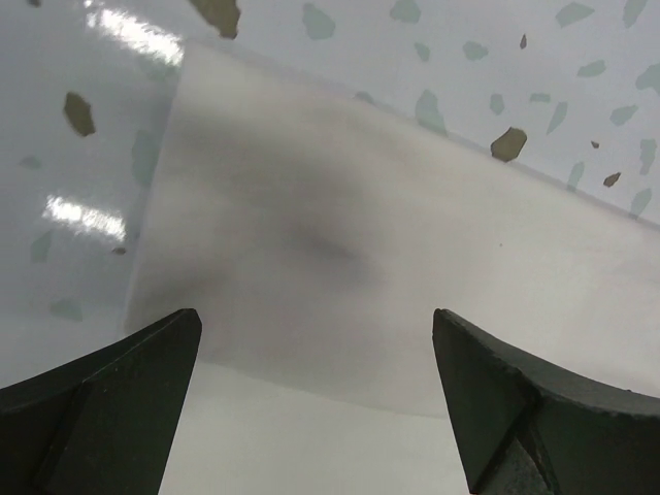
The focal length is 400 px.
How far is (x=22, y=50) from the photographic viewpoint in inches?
4.85

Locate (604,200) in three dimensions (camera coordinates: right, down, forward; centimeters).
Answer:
(13.8, -2.6, 20.5)

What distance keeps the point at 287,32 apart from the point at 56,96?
0.08m

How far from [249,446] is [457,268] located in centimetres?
13.4

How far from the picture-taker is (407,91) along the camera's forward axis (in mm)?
159

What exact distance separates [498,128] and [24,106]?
17.8 centimetres

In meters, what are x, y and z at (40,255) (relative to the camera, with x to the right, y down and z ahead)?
(-0.107, 0.002, 0.144)

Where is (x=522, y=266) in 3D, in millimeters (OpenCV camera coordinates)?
(95, 8, 205)

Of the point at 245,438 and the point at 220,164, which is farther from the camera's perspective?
the point at 245,438

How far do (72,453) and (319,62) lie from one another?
5.36 inches

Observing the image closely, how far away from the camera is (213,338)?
17.3cm

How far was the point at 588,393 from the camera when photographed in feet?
0.24

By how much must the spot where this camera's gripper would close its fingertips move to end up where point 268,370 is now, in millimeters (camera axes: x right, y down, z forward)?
(-23, 31, 37)

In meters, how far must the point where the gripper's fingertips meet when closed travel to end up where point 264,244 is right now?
0.04

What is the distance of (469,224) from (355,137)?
70 mm

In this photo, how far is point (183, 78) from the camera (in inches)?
5.39

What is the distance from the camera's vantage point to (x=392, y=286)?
7.39 inches

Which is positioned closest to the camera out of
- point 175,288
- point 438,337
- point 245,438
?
point 438,337

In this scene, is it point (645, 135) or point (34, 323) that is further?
point (645, 135)

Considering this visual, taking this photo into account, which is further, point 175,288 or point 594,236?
point 594,236

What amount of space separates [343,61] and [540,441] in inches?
5.30

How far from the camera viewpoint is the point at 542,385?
7.8cm

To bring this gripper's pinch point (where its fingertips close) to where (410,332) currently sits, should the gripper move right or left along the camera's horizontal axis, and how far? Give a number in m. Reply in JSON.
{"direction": "right", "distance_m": 0.045}

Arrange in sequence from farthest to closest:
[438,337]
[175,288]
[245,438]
1. [245,438]
2. [175,288]
3. [438,337]

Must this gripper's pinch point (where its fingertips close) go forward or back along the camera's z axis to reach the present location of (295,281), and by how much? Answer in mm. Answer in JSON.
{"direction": "forward", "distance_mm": 25}

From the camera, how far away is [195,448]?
189 mm

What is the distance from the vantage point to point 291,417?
198 mm
